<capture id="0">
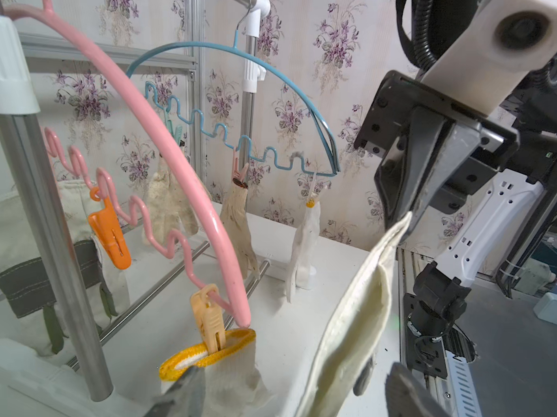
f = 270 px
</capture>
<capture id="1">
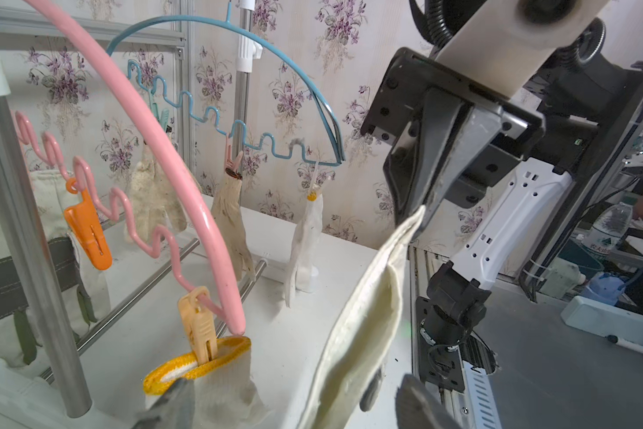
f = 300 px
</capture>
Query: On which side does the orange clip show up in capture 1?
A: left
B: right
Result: A: left
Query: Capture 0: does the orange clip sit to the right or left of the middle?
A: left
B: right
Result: A: left
